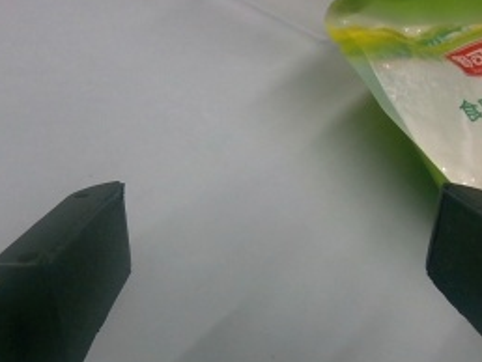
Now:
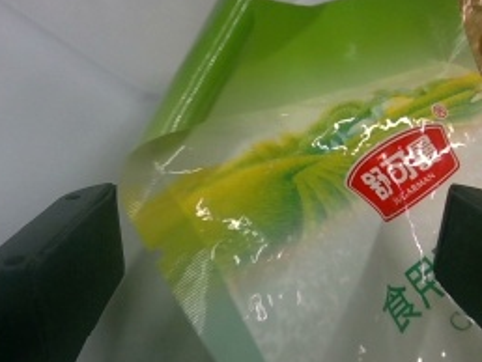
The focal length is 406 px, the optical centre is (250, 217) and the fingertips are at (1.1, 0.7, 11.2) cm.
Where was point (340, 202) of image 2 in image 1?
[436, 60]
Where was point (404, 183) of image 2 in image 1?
[481, 64]
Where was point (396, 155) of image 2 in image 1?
[478, 50]
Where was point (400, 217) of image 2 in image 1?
[477, 77]
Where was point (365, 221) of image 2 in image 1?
[452, 71]
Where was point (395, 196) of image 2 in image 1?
[474, 68]
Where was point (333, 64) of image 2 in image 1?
[435, 9]
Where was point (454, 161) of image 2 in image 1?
out of view
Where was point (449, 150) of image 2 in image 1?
out of view
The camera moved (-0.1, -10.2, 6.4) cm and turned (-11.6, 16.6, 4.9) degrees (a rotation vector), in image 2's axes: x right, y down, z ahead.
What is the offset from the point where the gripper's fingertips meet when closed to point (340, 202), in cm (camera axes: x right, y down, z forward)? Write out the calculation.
Match in image 1: (436, 60)
Lens distortion: small
With the camera's turn undone = (436, 60) rotated by (11.6, -16.6, -4.9) degrees = (301, -37)
Shift in y = -37 - 202 = -239 px
Pixels from centre = -37 - 217 = -254 px
Depth = (focal length × move down - pixels from centre × move ahead) / shift = (406 × (-10.2) - (-254) × 6.4) / (-239) = (-4141.2 - (-1625.6)) / (-239) = -2515.6 / (-239) = 10.5 cm
Right of the camera = (x - centre x) × depth / focal length = (340 - 250) × 10.5 / 406 = 2.3 cm
Down from the camera = (y - centre y) × depth / focal length = (202 - 217) × 10.5 / 406 = -0.4 cm
From the fingertips = (right, down, depth) - fingertips = (2.3, -0.4, 10.5) - (1.1, 0.7, 11.2) = (1.2, -1.1, -0.7) cm
Is that point where the fingertips would close? maybe
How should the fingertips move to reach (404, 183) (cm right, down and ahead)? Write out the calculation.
Match in image 1: (481, 64)
Lens distortion: small
With the camera's turn undone = (481, 64) rotated by (11.6, -16.6, -4.9) degrees = (342, -30)
Shift in y = -30 - 183 = -213 px
Pixels from centre = -30 - 217 = -247 px
Depth = (focal length × move down - pixels from centre × move ahead) / shift = (406 × (-10.2) - (-247) × 6.4) / (-213) = (-4141.2 - (-1580.8)) / (-213) = -2560.4 / (-213) = 12.0 cm
Right of the camera = (x - centre x) × depth / focal length = (404 - 250) × 12.0 / 406 = 4.6 cm
Down from the camera = (y - centre y) × depth / focal length = (183 - 217) × 12.0 / 406 = -1.0 cm
From the fingertips = (right, down, depth) - fingertips = (4.6, -1.0, 12.0) - (1.1, 0.7, 11.2) = (3.5, -1.7, 0.8) cm
Is that point where the fingertips would close? maybe
